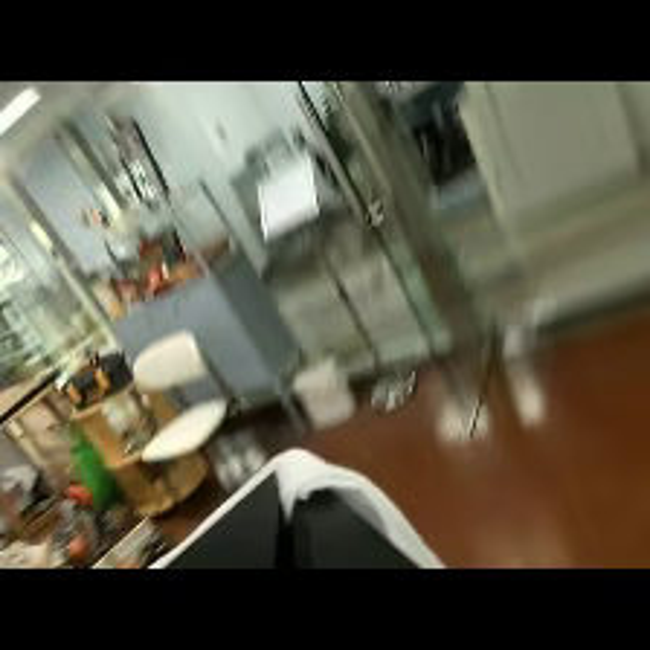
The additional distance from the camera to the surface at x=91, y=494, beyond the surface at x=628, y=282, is 1.4 feet.
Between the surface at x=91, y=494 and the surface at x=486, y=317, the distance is 6.0 feet.
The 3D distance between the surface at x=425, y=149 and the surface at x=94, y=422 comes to 5.5 feet.
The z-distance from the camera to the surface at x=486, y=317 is 8.9 feet.
